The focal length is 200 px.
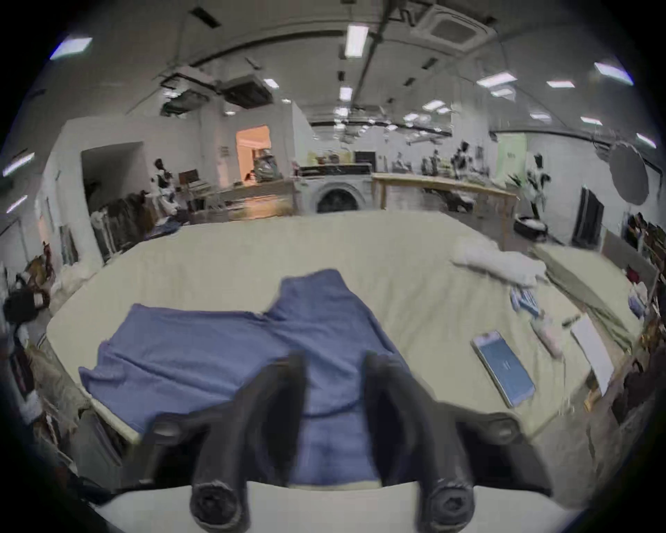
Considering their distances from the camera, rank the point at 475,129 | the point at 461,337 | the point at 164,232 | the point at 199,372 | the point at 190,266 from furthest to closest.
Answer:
1. the point at 475,129
2. the point at 164,232
3. the point at 190,266
4. the point at 461,337
5. the point at 199,372

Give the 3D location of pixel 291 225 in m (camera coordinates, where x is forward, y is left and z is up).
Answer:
(0.926, 0.201, 0.198)

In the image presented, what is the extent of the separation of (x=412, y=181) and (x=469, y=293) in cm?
135.6

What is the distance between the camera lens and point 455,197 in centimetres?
351.9

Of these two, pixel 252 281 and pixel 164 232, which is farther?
pixel 164 232

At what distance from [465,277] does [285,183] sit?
152.5 cm

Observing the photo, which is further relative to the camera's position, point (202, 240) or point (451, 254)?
point (202, 240)

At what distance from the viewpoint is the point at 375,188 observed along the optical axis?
154.0cm

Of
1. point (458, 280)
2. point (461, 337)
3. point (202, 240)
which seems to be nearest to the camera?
point (461, 337)

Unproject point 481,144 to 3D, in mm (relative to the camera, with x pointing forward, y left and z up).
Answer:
(4302, -4753, 3903)

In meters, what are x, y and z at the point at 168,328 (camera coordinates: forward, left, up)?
(0.337, 0.379, -0.142)

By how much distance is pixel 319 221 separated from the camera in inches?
37.50

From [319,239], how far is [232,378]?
57.0cm

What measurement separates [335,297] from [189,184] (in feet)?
20.020

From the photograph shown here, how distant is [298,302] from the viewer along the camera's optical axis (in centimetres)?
41.7

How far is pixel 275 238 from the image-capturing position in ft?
2.576

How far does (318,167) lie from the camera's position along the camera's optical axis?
1.437 metres

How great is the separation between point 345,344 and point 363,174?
4.763 feet

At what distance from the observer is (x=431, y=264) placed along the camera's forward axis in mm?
543

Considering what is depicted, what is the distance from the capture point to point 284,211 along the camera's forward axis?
185.4 cm

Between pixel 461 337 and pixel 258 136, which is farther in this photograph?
pixel 258 136

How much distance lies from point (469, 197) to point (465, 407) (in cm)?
469.3

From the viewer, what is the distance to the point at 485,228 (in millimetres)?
2699
